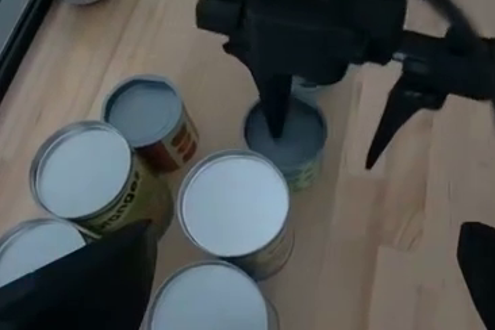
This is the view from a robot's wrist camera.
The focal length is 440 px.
To avoid the white-topped can located at <39, 240>, the gripper should sidestep right.
The sideways direction that takes the gripper toward the silver-topped can located at <98, 187> is left.
To reach the white-topped can located at <39, 240>, the small blue-grey-topped can located at <295, 150> would have to move horizontally in the image, toward the left.
In this shot, the vertical image direction of the white-topped can located at <39, 240> with respect to the silver-topped can located at <98, 187> is down.
The vertical direction in the picture that takes the white-topped can located at <39, 240> to the small blue-grey-topped can located at <295, 150> is up.
